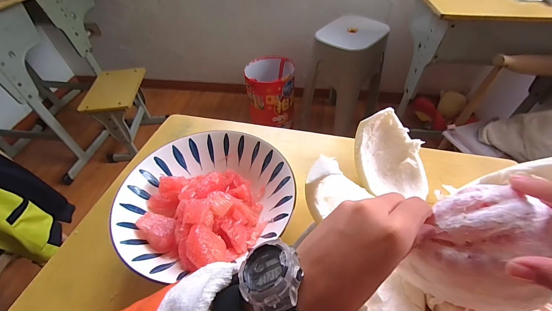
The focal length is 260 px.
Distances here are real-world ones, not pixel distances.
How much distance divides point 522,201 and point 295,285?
166mm

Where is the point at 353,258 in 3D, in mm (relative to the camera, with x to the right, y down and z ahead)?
(48, 64, 162)

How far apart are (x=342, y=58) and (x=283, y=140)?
0.811 m

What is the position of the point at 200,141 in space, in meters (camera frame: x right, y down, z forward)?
(-0.108, -0.021, 0.371)

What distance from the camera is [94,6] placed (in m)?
1.352

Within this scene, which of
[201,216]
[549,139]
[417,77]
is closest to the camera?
[201,216]

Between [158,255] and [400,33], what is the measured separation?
149.9cm

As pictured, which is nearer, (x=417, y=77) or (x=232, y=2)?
(x=417, y=77)

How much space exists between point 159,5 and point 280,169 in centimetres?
153.1

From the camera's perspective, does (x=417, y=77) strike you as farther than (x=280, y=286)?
Yes

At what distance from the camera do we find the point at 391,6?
127.3 centimetres

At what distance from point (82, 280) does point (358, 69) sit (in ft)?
3.796

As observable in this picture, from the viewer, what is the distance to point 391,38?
4.488 feet

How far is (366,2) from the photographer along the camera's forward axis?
1282 mm

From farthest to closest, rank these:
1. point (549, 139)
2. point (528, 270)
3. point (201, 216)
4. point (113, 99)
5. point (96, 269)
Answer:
point (113, 99) > point (549, 139) > point (96, 269) > point (201, 216) > point (528, 270)

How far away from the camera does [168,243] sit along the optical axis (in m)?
0.285

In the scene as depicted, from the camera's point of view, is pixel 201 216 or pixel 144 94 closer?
pixel 201 216

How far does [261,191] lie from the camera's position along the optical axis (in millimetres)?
349

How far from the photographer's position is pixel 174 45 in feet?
5.333

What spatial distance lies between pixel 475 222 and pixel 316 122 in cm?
138.8

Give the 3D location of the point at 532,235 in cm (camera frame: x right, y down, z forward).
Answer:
(16.5, 5.1, 16.7)

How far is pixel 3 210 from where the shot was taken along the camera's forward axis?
681 millimetres

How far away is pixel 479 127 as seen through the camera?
35.78 inches
